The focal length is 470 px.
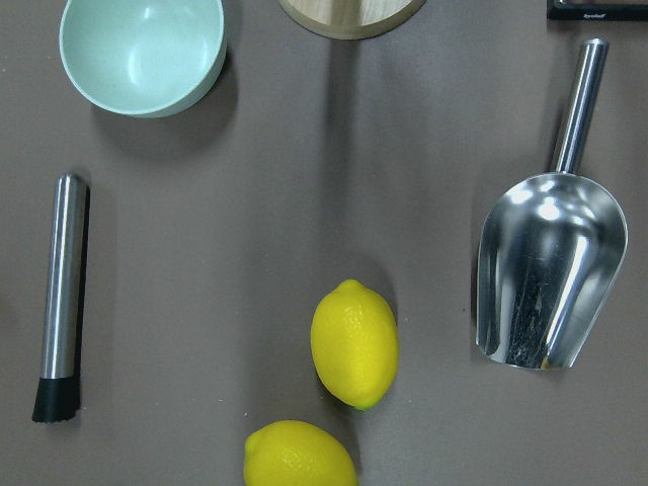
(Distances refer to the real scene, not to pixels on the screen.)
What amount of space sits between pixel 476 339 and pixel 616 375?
4.18 inches

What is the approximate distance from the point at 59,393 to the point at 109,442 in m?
0.060

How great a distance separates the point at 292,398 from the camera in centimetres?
38.4

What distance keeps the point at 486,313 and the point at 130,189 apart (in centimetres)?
31.6

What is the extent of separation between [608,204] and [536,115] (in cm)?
9.7

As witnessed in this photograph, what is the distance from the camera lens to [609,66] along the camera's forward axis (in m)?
0.370

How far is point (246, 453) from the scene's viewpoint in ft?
1.129

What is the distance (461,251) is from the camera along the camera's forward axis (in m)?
0.376

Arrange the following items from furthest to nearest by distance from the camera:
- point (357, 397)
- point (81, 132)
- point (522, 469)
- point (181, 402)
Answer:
1. point (81, 132)
2. point (181, 402)
3. point (522, 469)
4. point (357, 397)

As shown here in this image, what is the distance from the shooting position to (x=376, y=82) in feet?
1.290

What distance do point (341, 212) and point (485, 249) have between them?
0.385 feet

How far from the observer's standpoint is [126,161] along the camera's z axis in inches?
16.36

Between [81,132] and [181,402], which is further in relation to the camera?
[81,132]

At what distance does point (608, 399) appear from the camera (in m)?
0.355

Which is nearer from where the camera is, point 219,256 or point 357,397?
point 357,397

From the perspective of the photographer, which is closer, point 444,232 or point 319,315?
point 319,315

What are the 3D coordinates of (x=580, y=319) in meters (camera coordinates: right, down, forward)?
(0.183, 0.056, 0.335)

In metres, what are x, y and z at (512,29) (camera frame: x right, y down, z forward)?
(0.153, -0.173, 0.382)

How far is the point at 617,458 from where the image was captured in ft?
1.152

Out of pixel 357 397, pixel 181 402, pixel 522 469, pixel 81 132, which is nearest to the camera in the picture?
pixel 357 397

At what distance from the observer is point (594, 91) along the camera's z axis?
32.3 cm

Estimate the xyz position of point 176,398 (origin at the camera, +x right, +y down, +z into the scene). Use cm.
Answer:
(-12.5, 13.2, 39.5)

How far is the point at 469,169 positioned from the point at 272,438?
25.6 cm
